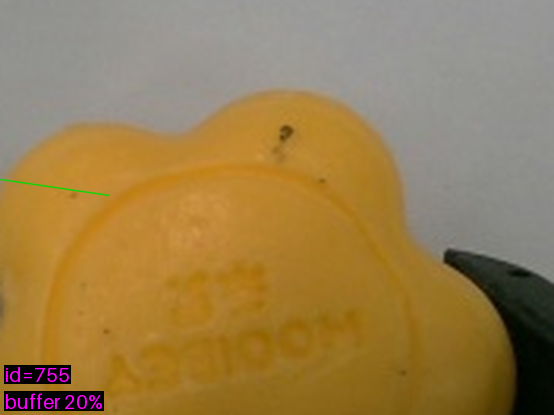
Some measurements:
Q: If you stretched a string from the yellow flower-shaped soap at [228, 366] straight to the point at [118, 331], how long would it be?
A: 0.011 m.
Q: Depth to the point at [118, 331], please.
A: 0.060 m.
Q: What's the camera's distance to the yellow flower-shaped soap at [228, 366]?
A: 0.062 m.
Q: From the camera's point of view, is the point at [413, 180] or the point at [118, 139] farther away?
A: The point at [413, 180].
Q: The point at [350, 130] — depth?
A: 0.075 m.
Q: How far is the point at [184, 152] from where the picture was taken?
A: 0.070 m.
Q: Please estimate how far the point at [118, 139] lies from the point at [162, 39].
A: 0.052 m.
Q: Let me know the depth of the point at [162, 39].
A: 0.118 m.
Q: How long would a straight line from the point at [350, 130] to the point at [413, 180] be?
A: 0.046 m.
